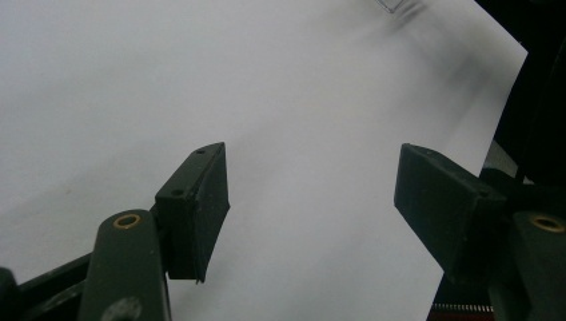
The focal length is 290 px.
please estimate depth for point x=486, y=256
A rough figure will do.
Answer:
7 centimeters.
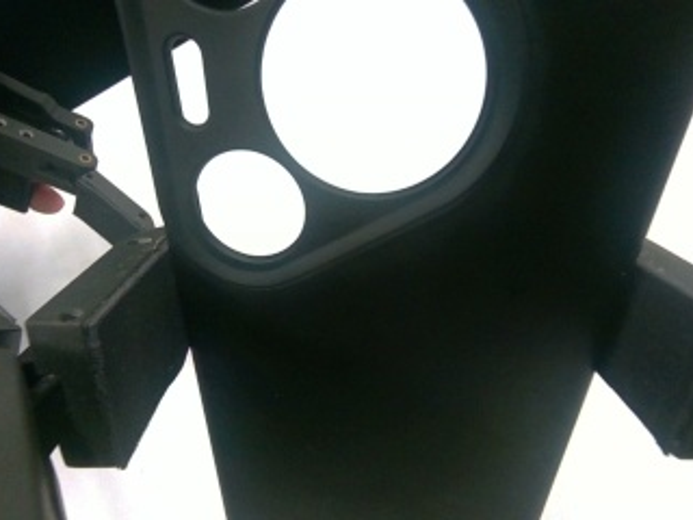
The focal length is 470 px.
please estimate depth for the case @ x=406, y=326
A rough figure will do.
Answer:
8 centimeters.
